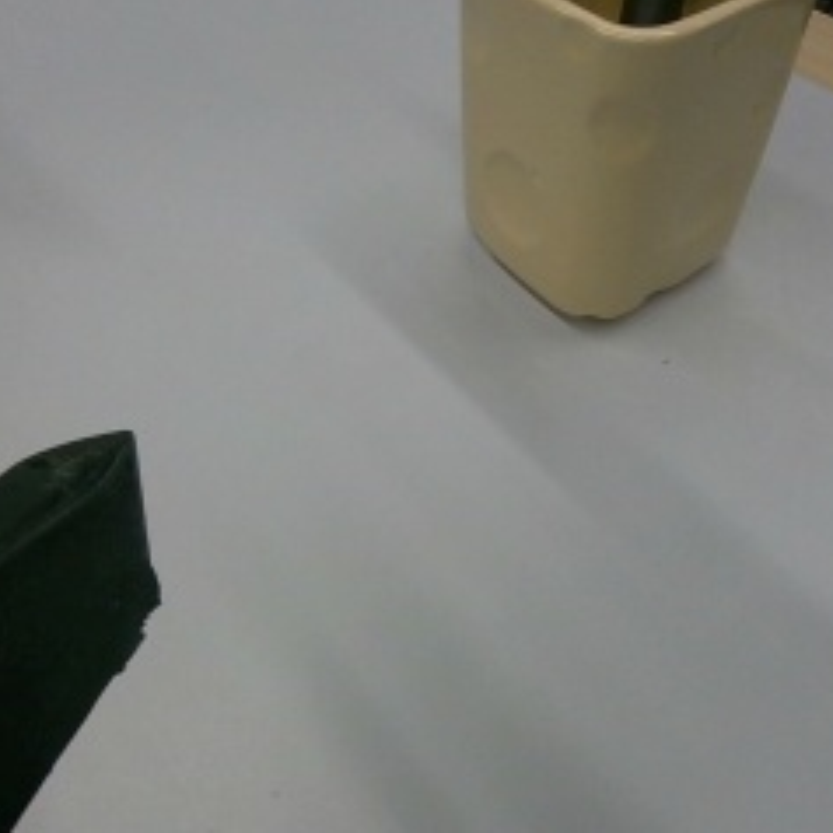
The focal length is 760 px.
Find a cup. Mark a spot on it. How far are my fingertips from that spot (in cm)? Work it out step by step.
Where the fingertips would meet: pixel (510, 456), depth ≈ 11.2 cm
Cup: pixel (621, 141), depth ≈ 20.4 cm
Forward = object depth - fingertip depth = 20.4 - 11.2 = 9.2 cm
Right of the fingertips ≈ 3.7 cm
Down from the fingertips ≈ -7.9 cm
Distance = √(forward² + right² + down²) = √(9.2² + 3.7² + (-7.9)²) = 12.7 cm
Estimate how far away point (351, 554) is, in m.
0.226
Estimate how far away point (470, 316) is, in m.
0.278
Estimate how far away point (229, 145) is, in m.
0.343
